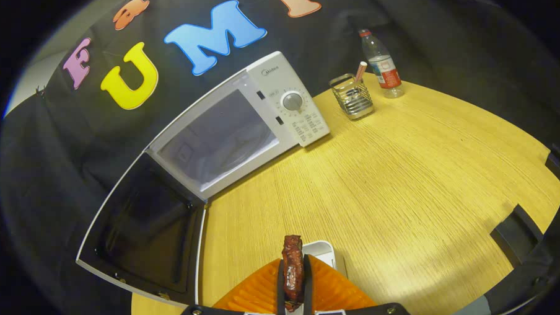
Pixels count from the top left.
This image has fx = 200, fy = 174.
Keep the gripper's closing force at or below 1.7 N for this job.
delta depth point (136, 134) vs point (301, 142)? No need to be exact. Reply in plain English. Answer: 34 cm farther.
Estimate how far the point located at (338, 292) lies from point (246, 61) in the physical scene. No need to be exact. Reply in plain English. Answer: About 85 cm.
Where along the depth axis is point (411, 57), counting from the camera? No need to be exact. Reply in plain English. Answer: Roughly 57 cm from the viewpoint.
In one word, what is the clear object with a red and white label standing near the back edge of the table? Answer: Bottle
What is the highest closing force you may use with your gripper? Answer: I may use a closing force of at most 1.7 N.
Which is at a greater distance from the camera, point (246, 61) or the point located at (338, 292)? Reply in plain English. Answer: My answer is point (246, 61).
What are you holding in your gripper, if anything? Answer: A dark reddish-brown, elongated item
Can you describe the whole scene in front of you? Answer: I'm looking at a light wooden table with a white microwave on it, along with a plastic bottle and a small open container near the back. Behind the table is a dark backdrop decorated with colourful letters. My orange gripper fingers are in the foreground, with a dark reddish-brown item between them and a white container just beyond.
